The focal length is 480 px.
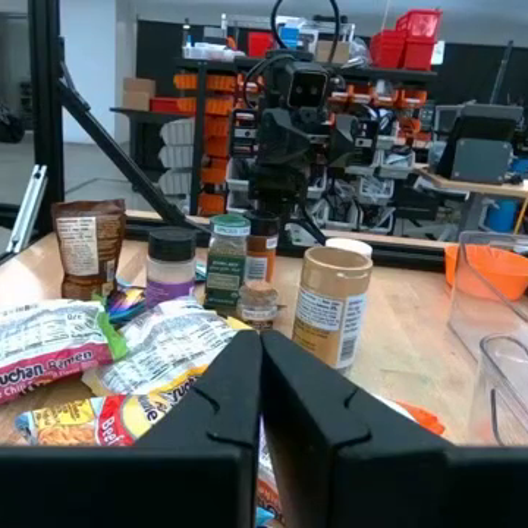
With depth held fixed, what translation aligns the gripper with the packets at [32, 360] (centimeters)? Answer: left 14.3 cm, then down 13.3 cm
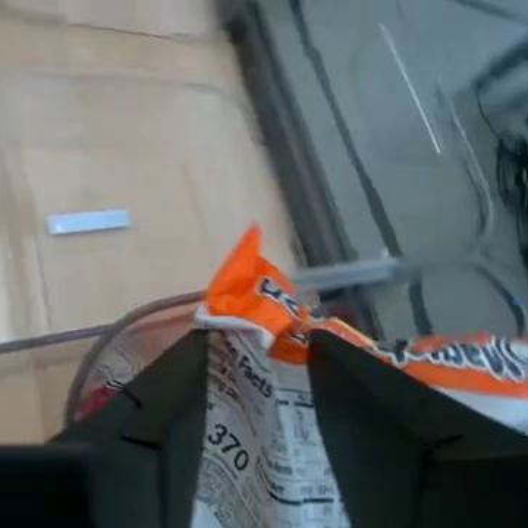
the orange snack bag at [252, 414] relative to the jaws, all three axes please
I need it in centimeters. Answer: left 0.1 cm, then down 1.3 cm, then back 0.7 cm
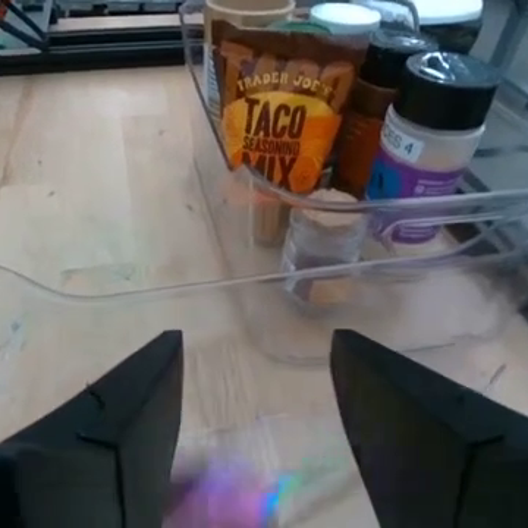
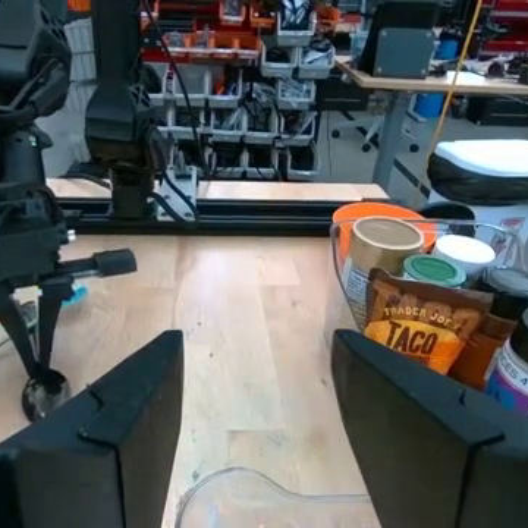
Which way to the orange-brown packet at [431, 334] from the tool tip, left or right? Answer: right
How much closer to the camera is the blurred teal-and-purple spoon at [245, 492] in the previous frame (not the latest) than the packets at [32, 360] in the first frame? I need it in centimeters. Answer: 16.3 cm
